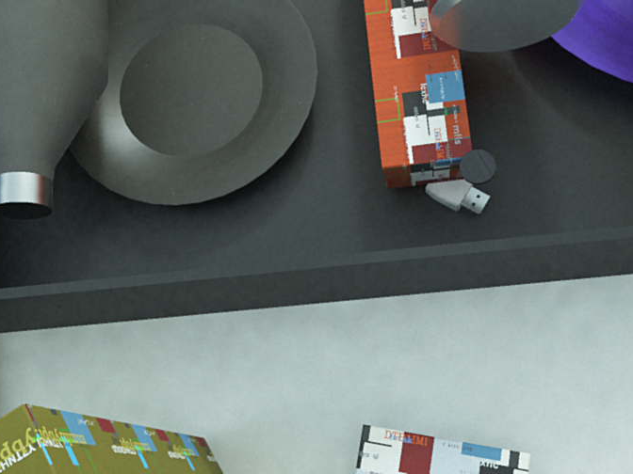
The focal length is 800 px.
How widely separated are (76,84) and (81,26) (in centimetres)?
3.0

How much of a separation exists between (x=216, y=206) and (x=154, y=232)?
0.040 metres

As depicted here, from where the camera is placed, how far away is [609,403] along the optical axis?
1.347 feet

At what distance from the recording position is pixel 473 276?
41.0cm

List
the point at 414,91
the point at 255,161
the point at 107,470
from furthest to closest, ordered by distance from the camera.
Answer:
1. the point at 255,161
2. the point at 414,91
3. the point at 107,470

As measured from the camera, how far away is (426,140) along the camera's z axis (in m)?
0.410

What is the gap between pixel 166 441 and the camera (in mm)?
357

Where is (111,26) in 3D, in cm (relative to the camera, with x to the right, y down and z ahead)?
(-12.8, -13.1, 49.8)

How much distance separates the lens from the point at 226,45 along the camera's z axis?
0.493 metres

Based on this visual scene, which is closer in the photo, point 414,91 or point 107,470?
point 107,470

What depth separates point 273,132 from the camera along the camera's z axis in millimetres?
462

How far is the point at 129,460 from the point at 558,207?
26.8cm

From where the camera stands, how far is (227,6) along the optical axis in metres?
0.494

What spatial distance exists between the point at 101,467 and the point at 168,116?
26.6 centimetres

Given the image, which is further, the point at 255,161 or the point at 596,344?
the point at 255,161

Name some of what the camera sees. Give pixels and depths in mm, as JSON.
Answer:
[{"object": "coin", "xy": [478, 166], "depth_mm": 400}, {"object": "plate", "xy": [197, 97], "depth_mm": 485}, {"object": "plug", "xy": [459, 196], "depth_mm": 439}]

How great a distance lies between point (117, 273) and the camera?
18.23 inches

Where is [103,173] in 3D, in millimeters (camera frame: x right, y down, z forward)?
(-124, -37, 465)
